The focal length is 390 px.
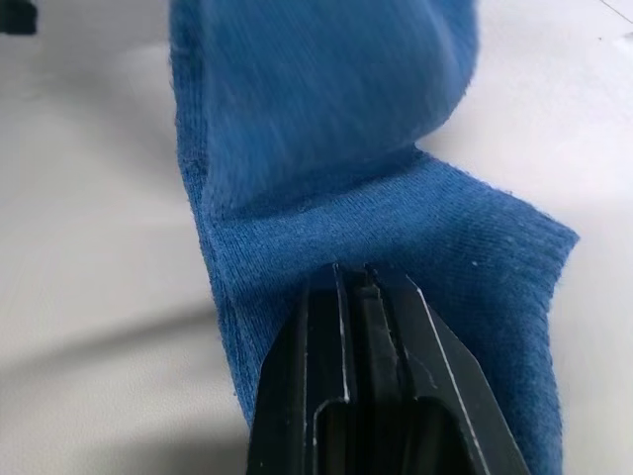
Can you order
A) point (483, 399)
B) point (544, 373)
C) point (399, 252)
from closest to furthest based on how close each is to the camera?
point (483, 399) → point (544, 373) → point (399, 252)

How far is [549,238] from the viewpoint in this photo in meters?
0.088

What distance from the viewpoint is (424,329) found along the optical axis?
6.6cm

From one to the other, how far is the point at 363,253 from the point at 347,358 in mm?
41

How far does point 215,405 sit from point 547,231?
0.290 ft

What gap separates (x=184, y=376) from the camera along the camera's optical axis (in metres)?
0.095

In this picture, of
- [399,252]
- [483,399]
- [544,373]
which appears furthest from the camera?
[399,252]

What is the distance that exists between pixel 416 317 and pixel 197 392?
0.058 m

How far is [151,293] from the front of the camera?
0.103 meters

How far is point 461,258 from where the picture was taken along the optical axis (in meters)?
0.092

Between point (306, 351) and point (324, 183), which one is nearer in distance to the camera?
point (306, 351)

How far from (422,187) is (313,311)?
5.3 cm

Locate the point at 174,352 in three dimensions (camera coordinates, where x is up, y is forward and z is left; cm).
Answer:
(-2.9, 9.7, 3.4)

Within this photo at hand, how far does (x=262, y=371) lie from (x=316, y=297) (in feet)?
0.058

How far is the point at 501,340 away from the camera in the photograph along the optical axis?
0.081 m

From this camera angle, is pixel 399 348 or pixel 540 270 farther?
pixel 540 270

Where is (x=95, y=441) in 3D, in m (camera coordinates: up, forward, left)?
(-0.046, 0.087, 0.049)

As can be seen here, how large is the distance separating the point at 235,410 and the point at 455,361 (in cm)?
5.6

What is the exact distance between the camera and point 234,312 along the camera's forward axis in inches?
3.55

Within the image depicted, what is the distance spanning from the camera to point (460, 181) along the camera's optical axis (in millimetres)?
104

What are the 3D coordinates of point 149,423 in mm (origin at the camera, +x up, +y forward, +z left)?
(-43, 90, 38)

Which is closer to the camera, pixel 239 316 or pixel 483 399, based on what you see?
pixel 483 399

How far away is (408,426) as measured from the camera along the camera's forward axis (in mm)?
57
